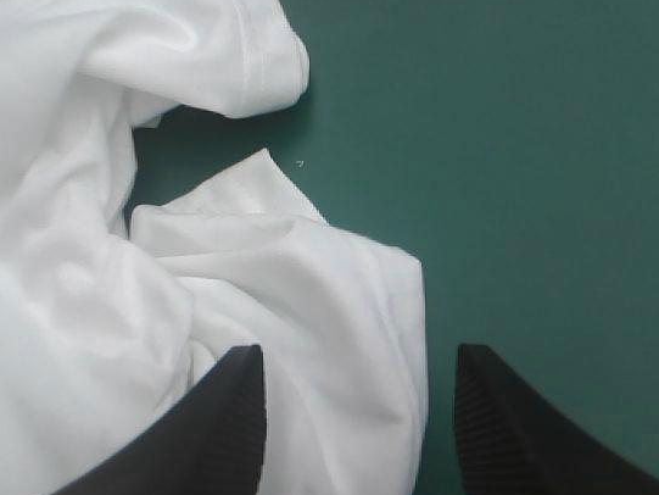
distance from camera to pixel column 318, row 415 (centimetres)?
~16.7 centimetres
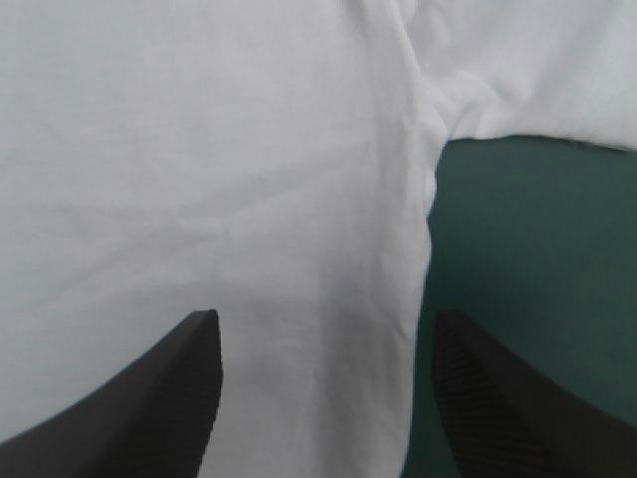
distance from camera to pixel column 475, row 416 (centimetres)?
~9.4 centimetres
